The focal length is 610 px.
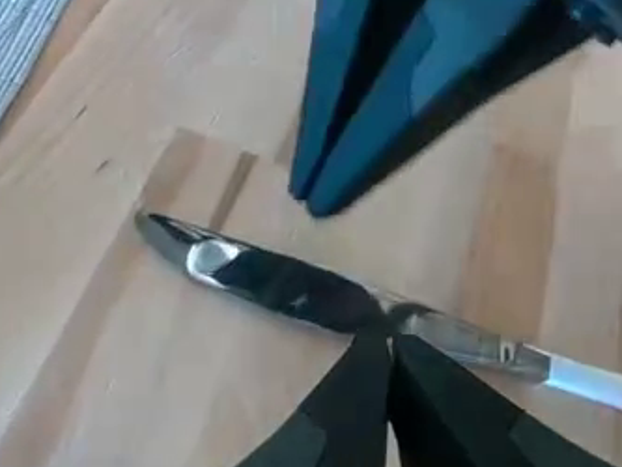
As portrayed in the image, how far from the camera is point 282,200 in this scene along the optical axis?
0.195 meters

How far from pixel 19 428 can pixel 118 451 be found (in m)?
0.024

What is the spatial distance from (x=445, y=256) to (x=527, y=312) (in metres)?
0.032

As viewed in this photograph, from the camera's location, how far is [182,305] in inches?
6.76

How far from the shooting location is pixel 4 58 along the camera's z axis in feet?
0.652

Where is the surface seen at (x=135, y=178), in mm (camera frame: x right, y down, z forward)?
(-54, -17, 188)

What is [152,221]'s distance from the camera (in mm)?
182

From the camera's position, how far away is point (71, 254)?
172 mm

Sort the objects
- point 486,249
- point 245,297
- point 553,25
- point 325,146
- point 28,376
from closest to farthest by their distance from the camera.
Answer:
point 553,25 < point 325,146 < point 28,376 < point 245,297 < point 486,249

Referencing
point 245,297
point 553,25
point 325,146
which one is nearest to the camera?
point 553,25

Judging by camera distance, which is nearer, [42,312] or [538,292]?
[42,312]

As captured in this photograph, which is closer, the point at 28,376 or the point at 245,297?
the point at 28,376

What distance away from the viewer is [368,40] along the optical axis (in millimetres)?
123

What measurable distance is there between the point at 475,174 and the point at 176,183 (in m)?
0.104

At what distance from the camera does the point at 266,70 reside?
0.220 metres

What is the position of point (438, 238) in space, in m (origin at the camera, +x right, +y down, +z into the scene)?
(0.042, 0.002, 0.199)

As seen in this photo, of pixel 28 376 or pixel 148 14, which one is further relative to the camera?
pixel 148 14

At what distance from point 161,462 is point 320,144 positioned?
0.088m

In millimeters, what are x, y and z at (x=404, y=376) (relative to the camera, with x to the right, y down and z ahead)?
(14, 21, 88)

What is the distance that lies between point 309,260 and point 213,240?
29 mm

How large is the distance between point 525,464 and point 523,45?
79 mm

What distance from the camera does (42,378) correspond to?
15.5cm

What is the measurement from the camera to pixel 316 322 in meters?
0.175
